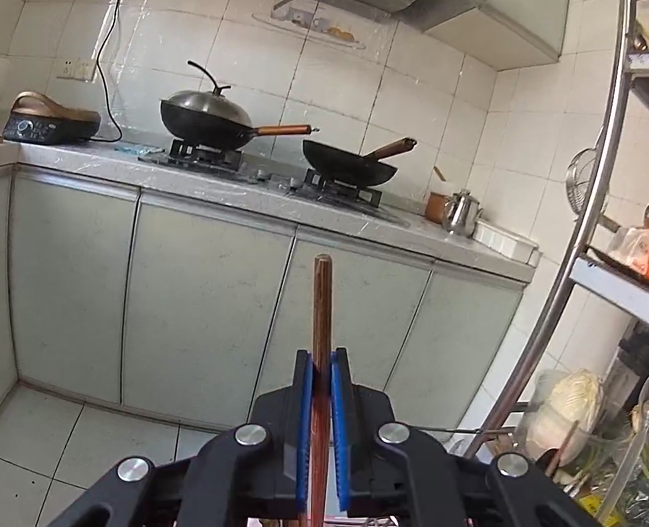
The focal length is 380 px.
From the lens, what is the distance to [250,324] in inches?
39.18

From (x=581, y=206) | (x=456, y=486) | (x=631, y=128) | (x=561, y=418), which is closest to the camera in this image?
(x=456, y=486)

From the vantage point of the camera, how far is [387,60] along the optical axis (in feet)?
4.51

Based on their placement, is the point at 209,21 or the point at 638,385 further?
the point at 209,21

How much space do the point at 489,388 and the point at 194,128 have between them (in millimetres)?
1282

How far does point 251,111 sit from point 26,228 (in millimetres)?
903

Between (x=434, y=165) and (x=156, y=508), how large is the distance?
164.2cm

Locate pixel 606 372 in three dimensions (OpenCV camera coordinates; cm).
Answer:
(61.7, 23.8, 64.2)

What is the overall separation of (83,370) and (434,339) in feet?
3.55

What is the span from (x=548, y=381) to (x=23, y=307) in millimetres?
1319

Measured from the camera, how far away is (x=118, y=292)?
89.2cm

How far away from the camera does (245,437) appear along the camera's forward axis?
78 millimetres

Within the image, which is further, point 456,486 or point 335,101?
point 335,101

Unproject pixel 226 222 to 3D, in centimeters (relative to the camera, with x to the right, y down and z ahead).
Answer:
(-23.6, -9.8, 89.5)

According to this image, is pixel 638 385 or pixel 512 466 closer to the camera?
pixel 512 466

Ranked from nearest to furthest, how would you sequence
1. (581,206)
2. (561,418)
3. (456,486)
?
1. (456,486)
2. (561,418)
3. (581,206)

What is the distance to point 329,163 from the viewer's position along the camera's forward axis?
1129 mm

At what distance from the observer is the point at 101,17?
1.08 m

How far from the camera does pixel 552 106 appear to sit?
1.13 meters

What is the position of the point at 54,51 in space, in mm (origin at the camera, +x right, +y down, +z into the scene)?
(-1089, -861, 1072)

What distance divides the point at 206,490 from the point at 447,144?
166.8 centimetres

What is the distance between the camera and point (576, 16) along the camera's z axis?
0.97 metres

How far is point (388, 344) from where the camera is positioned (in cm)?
110.1
